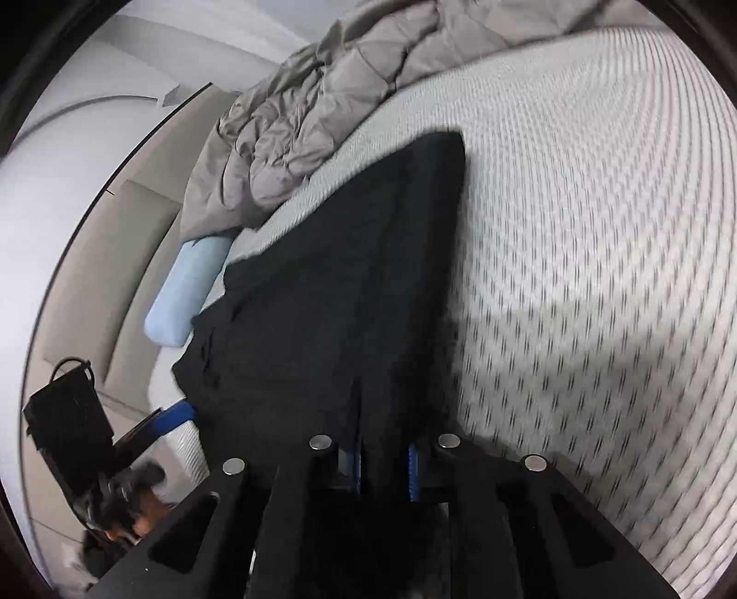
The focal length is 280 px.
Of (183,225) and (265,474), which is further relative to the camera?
(183,225)

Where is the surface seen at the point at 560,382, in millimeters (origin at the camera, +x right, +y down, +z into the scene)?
(74, 28, 97)

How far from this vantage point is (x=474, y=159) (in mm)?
188

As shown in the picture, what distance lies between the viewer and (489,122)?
0.198 m

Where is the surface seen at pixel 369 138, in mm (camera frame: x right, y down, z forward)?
(-17, -277, 388)

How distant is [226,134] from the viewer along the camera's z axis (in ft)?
2.157

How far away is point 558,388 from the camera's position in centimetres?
9.6

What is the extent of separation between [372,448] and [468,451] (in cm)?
3.4

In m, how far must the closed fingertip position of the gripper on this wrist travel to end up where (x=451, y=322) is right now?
0.052

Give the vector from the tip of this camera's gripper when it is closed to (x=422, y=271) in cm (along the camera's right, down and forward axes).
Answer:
(2.0, -5.7, 0.9)

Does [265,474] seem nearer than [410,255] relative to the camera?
Yes

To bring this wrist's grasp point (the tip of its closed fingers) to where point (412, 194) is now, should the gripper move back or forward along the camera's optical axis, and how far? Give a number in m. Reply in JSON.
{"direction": "forward", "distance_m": 0.034}

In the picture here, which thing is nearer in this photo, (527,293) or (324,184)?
(527,293)

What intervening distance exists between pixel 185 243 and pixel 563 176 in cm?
107.4

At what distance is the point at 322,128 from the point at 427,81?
0.224m

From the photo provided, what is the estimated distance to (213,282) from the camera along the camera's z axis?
779 mm

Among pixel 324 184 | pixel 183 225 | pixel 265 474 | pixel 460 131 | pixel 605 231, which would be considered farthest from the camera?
pixel 183 225

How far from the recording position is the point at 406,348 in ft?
0.402

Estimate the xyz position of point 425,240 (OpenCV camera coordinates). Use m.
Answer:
(0.024, -0.039, 0.145)

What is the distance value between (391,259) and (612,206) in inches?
4.99

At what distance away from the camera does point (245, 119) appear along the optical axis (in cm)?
61.5

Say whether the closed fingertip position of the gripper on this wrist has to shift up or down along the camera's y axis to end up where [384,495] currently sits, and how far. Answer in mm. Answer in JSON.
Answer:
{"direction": "down", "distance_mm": 27}

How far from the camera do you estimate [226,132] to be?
0.649m

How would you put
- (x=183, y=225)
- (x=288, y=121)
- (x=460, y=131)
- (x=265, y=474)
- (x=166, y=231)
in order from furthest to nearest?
(x=166, y=231)
(x=183, y=225)
(x=288, y=121)
(x=460, y=131)
(x=265, y=474)

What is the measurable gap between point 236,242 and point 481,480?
2.862ft

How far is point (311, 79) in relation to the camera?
0.531 m
